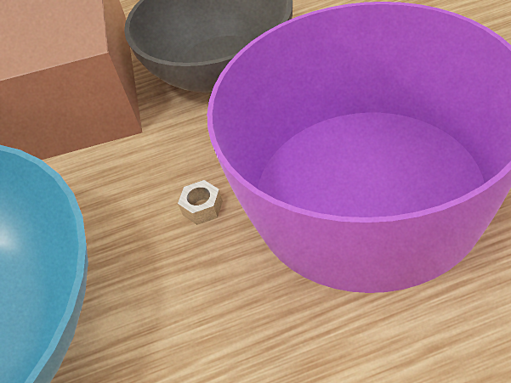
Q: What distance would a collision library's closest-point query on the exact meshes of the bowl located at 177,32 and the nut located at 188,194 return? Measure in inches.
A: 2.4 inches.
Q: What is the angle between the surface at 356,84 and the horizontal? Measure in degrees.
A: 79°.
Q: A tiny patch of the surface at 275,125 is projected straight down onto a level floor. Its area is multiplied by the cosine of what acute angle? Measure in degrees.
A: 79°.
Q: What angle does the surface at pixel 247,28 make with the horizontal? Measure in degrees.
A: 39°.
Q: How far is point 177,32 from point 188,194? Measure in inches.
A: 5.6 inches.
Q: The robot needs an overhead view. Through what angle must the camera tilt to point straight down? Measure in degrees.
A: 42°.
